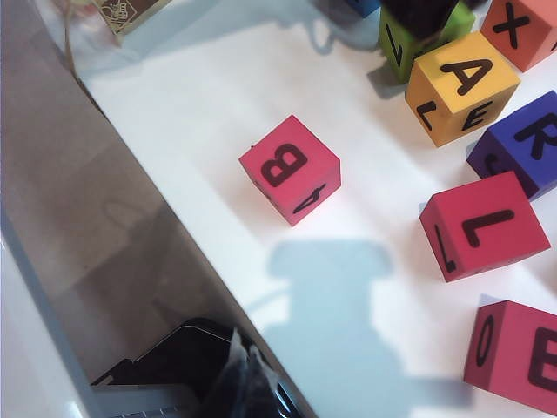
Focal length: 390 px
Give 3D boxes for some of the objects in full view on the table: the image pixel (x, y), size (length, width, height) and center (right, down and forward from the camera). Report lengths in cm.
red letter block: [489, 223], [5.3, 5.1, 5.0], [12.9, 1.6, 25.9] cm
red letter block: [291, 166], [5.2, 5.2, 5.0], [1.1, -2.4, 29.3] cm

